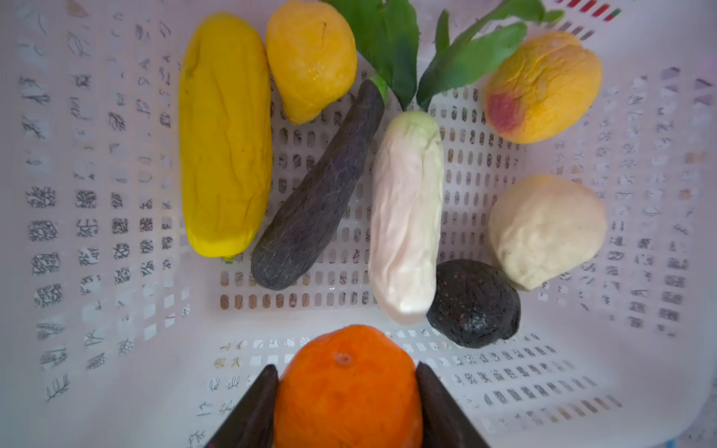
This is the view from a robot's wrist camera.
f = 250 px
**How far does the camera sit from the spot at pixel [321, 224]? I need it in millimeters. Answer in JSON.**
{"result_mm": 159}

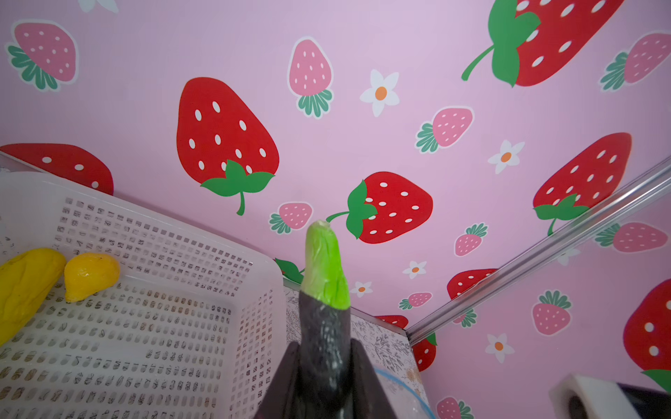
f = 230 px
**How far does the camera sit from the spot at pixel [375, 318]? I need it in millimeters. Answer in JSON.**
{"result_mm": 698}

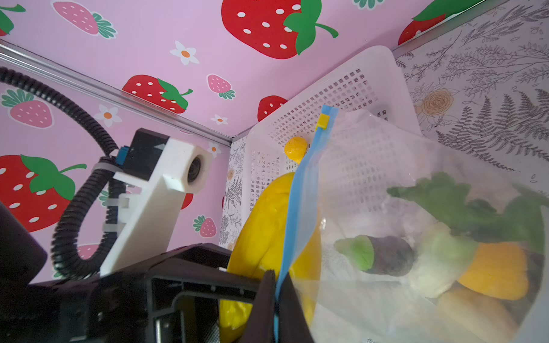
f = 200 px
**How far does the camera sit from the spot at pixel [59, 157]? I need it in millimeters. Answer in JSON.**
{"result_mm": 519}

